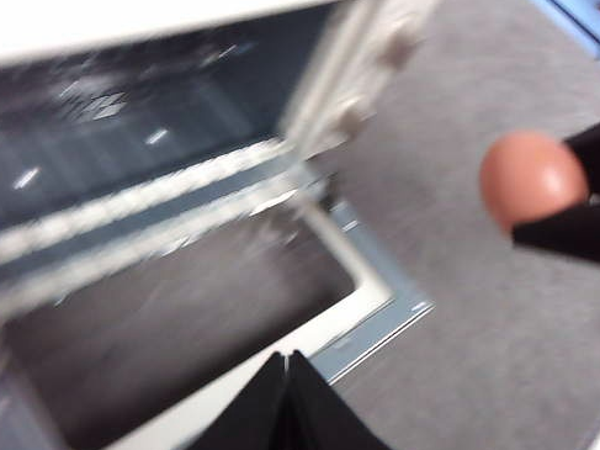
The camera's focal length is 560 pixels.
line length pixel x=396, y=273 to pixel x=77, y=432 (inches): 9
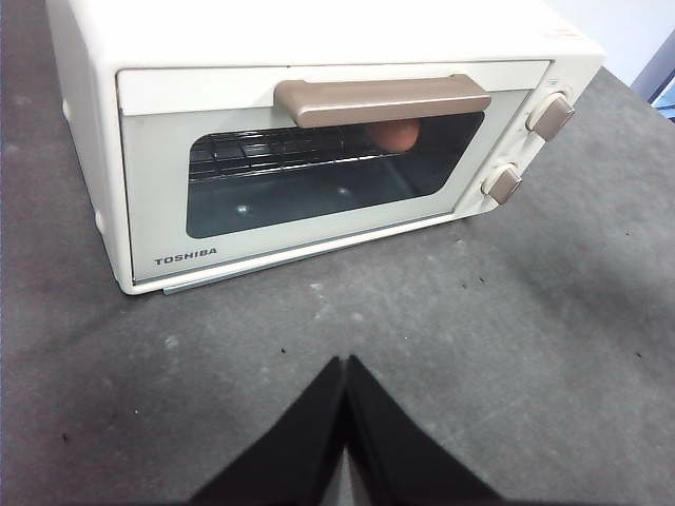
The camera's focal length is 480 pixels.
line length pixel x=613, y=91 to pixel x=610, y=396 (inches): 26
